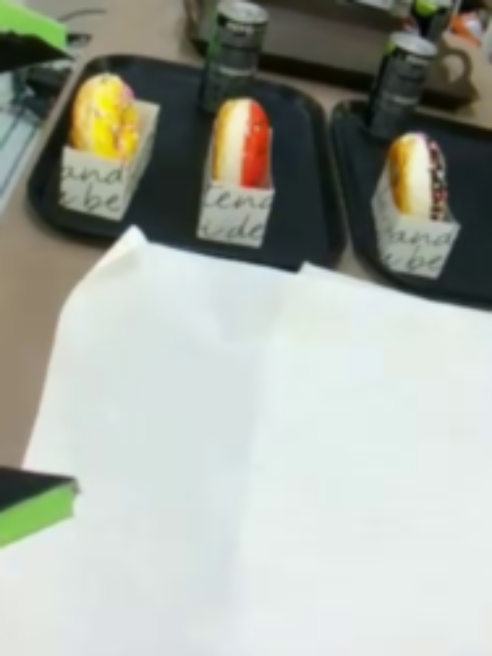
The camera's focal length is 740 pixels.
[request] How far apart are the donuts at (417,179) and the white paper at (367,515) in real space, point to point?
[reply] 289 mm
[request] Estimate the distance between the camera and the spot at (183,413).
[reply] 434 mm
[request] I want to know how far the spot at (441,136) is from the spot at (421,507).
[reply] 511 mm
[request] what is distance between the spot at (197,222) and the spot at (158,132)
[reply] 140 mm
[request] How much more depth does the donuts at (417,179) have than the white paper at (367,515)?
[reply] 171 mm
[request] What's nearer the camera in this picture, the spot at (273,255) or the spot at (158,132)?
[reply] the spot at (273,255)
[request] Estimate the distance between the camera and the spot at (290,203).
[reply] 643 mm
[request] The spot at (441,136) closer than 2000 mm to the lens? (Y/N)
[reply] Y
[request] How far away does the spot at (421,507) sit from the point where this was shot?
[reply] 416 mm
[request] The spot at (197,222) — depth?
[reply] 594 mm
